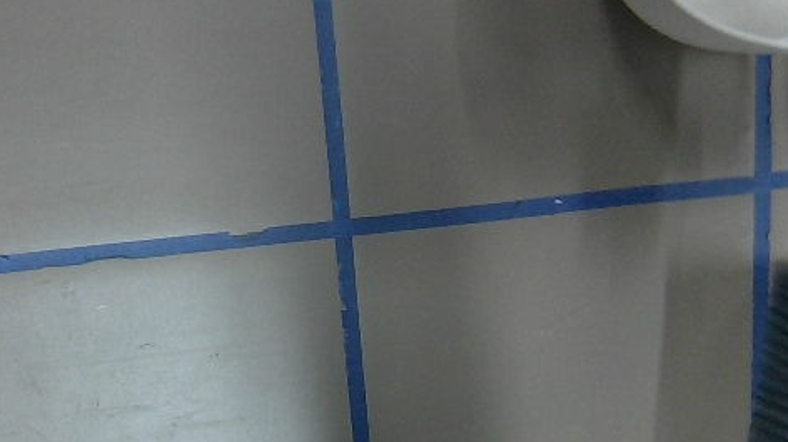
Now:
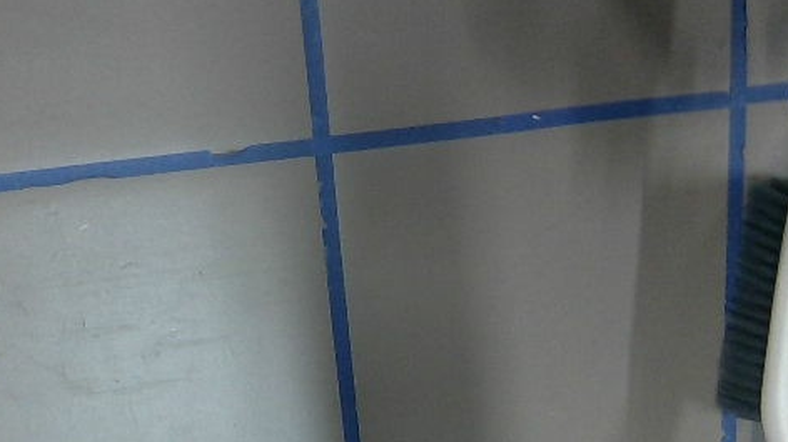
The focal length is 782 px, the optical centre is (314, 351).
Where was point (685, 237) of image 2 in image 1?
[710, 322]
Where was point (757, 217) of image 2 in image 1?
[783, 304]
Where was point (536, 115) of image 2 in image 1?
[559, 200]
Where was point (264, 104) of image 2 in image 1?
[285, 187]
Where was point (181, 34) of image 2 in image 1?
[202, 118]
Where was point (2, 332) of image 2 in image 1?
[15, 411]
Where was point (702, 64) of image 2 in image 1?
[725, 150]
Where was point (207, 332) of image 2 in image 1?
[223, 414]
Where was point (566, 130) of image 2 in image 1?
[589, 215]
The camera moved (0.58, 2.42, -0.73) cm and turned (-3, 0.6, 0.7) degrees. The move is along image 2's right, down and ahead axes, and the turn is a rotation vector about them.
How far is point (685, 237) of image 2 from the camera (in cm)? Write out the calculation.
Match in image 1: (710, 322)
Lens distortion: small
Corrected for the turn = (710, 322) rotated by (3, -0.6, -0.7) degrees = (700, 276)
Disparity in y = 276 − 237 = 39 px
Pixels from centre = 276 − 351 = -75 px
Depth = (focal length × move down − pixels from centre × move ahead) ÷ disparity = (782 × 2.42 − (-75) × (-0.73)) ÷ 39 = (1892.44 − 54.75) ÷ 39 = 1837.69 ÷ 39 = 47.1 cm
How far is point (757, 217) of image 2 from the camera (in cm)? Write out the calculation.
Match in image 1: (783, 304)
Lens distortion: small
Corrected for the turn = (783, 304) rotated by (3, -0.6, -0.7) degrees = (773, 257)
Disparity in y = 257 − 217 = 40 px
Pixels from centre = 257 − 351 = -94 px
Depth = (focal length × move down − pixels from centre × move ahead) ÷ disparity = (782 × 2.42 − (-94) × (-0.73)) ÷ 40 = (1892.44 − 68.62) ÷ 40 = 1823.82 ÷ 40 = 45.6 cm
